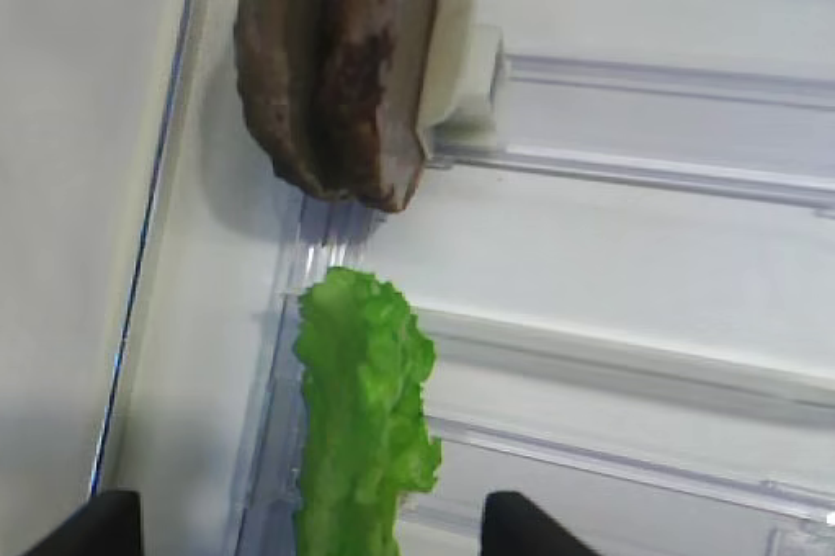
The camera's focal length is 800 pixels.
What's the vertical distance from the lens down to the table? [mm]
252 millimetres
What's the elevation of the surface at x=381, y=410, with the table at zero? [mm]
103 millimetres
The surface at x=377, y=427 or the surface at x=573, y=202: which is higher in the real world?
The surface at x=377, y=427
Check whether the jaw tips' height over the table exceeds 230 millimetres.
No
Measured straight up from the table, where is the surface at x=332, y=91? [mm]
86 millimetres
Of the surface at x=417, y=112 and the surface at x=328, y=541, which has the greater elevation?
The surface at x=328, y=541
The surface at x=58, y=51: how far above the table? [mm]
0 millimetres
